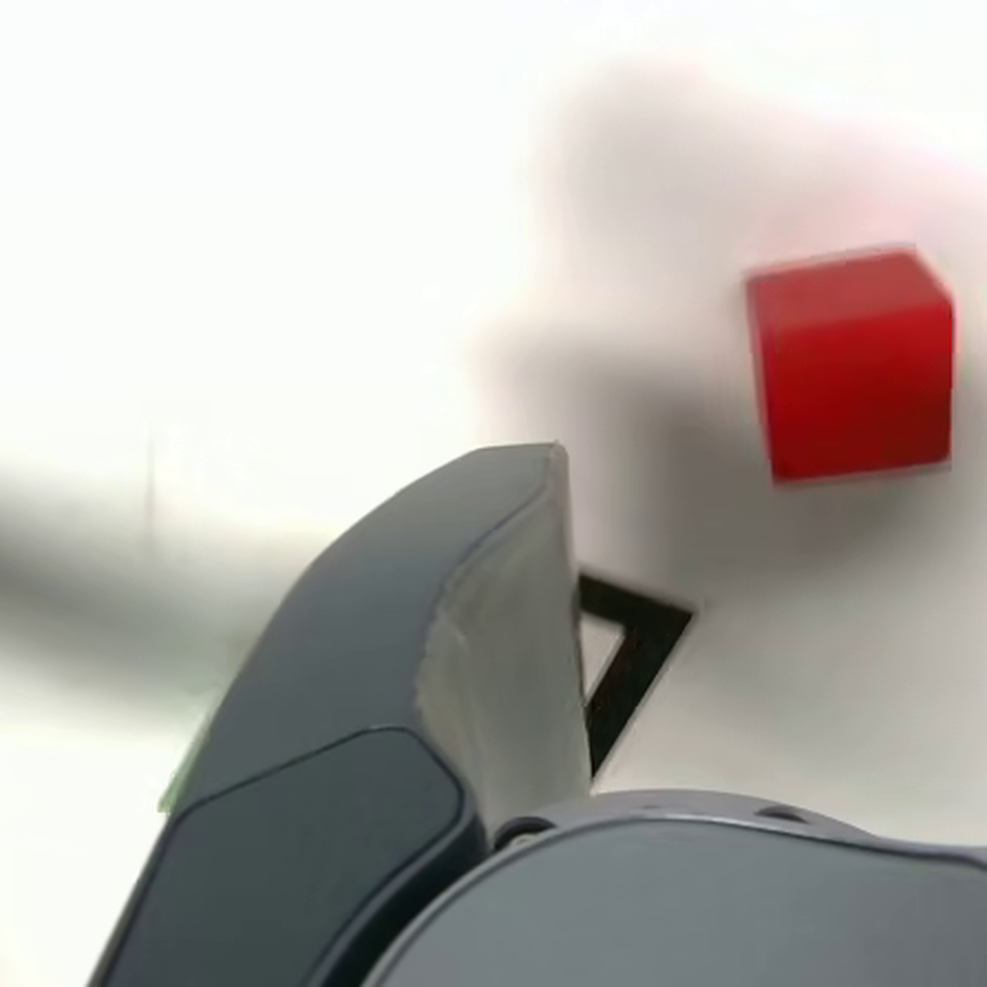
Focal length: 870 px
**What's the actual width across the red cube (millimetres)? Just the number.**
39

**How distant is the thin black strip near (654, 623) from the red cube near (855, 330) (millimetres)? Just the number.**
127

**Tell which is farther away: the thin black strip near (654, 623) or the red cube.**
thin black strip

